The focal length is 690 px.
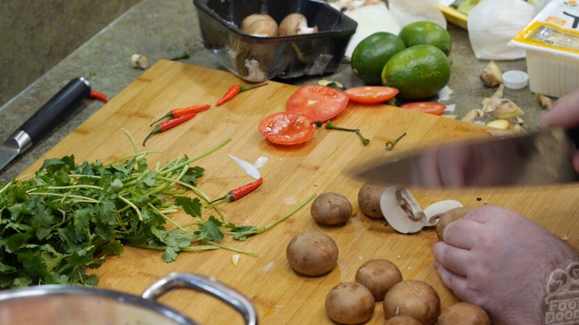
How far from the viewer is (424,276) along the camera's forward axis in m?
1.60

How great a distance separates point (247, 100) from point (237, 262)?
731 millimetres

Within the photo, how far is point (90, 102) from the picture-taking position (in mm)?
2457

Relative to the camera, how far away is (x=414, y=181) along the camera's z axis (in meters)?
1.63

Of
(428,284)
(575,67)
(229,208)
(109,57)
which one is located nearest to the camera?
(428,284)

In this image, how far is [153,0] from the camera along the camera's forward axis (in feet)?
10.2

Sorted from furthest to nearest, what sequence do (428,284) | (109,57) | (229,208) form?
(109,57) → (229,208) → (428,284)

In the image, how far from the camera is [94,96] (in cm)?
246

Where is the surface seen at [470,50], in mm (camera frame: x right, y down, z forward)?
(694, -431, 2651)

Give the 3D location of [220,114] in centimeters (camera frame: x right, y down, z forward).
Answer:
(-22, -15, 221)

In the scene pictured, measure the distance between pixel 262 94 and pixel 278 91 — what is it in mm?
54

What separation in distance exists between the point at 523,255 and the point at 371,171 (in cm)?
40

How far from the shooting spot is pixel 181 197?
1750 millimetres

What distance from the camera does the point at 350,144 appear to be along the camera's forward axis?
2.05 metres

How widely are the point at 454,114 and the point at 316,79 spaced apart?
19.9 inches

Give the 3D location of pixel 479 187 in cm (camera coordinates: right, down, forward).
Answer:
(46, 6, 166)

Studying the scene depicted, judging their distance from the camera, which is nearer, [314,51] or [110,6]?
[314,51]

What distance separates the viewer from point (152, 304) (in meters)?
0.88

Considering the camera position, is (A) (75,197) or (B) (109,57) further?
(B) (109,57)

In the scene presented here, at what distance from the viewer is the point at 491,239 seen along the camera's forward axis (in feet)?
4.91

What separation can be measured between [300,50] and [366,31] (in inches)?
15.8

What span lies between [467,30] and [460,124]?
2.71ft

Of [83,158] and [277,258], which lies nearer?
[277,258]
